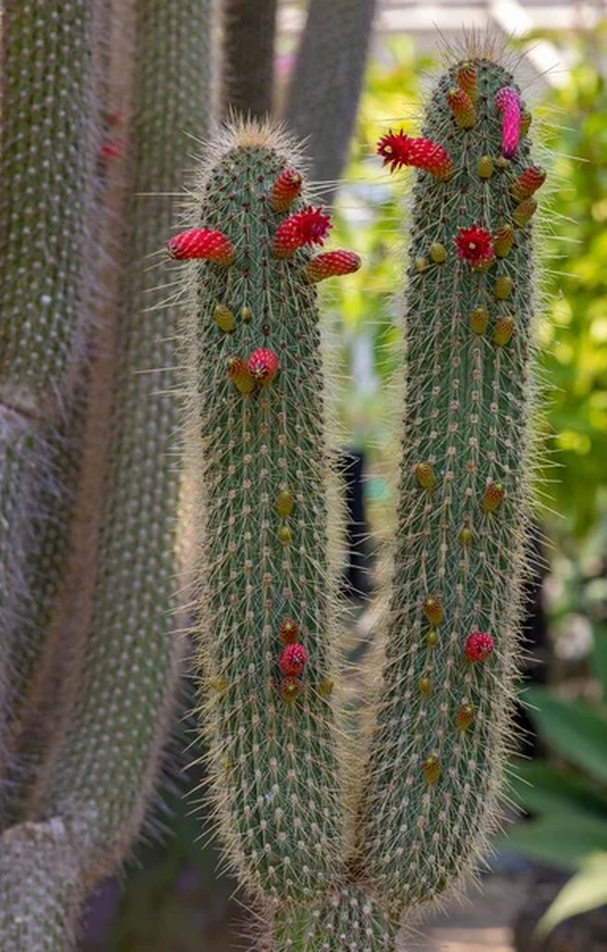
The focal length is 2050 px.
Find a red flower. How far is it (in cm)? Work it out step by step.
Location: (416, 154)
Endpoints: (377, 143), (452, 167)
Span in pixels = sqrt((452 - 377)^2 + (167 - 143)^2) = 79 px
Actual span: about 3.9 cm
Distance from the camera = focal length * actual span / span in pixels = 2050 * 3.9 / 79 = 101.2 cm
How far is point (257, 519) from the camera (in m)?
1.036
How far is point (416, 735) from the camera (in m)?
1.061
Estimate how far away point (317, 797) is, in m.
1.050
